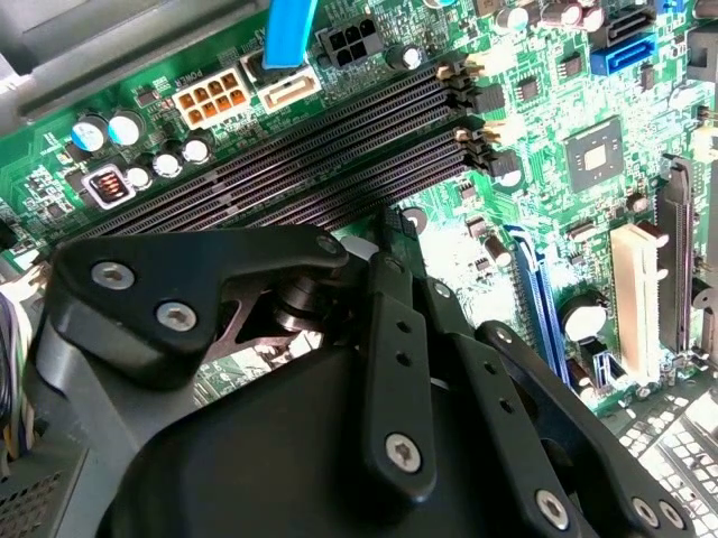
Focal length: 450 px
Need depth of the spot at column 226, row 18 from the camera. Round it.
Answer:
13 cm
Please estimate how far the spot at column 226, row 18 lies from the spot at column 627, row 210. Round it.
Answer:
16 cm
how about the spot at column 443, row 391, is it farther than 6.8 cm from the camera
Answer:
Yes
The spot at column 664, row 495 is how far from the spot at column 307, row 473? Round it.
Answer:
7 cm
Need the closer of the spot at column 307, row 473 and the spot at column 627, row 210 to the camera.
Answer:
The spot at column 307, row 473
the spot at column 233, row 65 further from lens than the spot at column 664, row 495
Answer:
Yes
